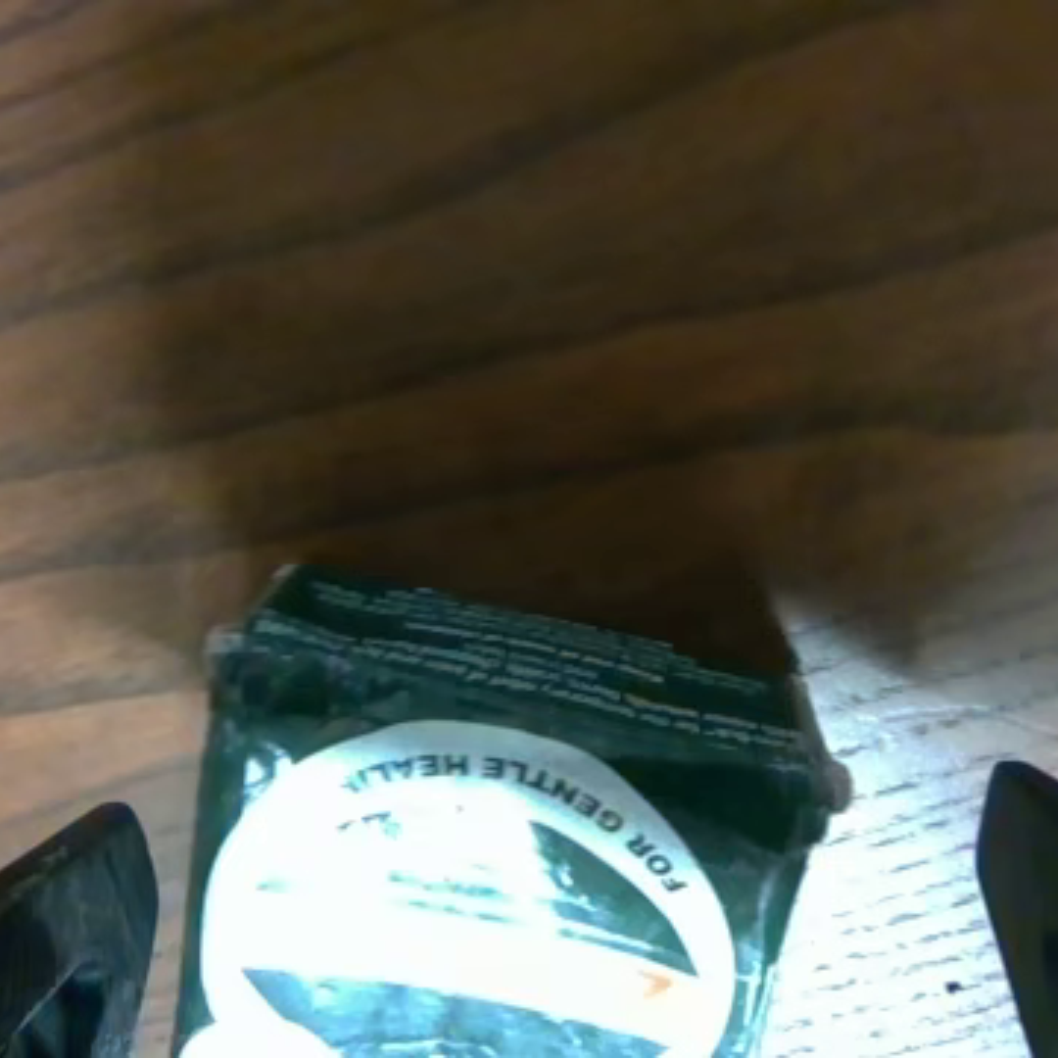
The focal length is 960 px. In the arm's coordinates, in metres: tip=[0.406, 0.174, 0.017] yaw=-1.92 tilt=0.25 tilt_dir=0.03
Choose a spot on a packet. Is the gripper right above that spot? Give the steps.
Packet: at (512, 797)
Going straight down, the gripper lands at: (538, 875)
Error right in the image ~ -0.002 m
Error up in the image ~ 0.010 m
Image right, in the arm's axes = (cos(yaw), sin(yaw)) = (cos(-1.92), sin(-1.92)) = (-0.342, -0.940)
Image up, in the arm's axes = (-sin(yaw), cos(yaw)) = (0.940, -0.342)
Move = error right * image right + error up * image up = -0.002 * (-0.342, -0.940) + 0.010 * (0.940, -0.342) = (0.010, -0.002) m
Target = tip + move = (0.406, 0.174) + (0.010, -0.002) = (0.416, 0.172) m
Length of the move = sqrt(0.010**2 + (-0.002)**2) = 0.010 m
Lined up (within 0.02 m)? 0.010 < 0.02, so yes
